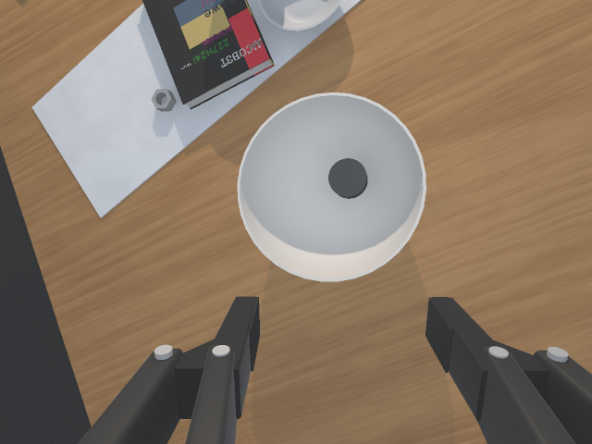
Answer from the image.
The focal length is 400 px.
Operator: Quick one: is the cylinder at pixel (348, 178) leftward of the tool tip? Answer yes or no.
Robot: no
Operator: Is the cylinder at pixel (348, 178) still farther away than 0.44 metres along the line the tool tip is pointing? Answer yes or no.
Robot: no
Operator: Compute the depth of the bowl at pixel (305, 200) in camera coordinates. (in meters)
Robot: 0.486 metres
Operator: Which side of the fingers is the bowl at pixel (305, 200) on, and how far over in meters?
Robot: left 0.010 metres
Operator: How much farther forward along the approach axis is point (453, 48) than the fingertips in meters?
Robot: 0.370 metres
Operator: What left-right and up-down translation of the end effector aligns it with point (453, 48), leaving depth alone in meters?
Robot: right 0.161 metres, up 0.142 metres
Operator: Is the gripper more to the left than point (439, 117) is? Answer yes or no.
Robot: yes
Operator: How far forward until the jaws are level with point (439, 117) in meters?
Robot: 0.349 metres
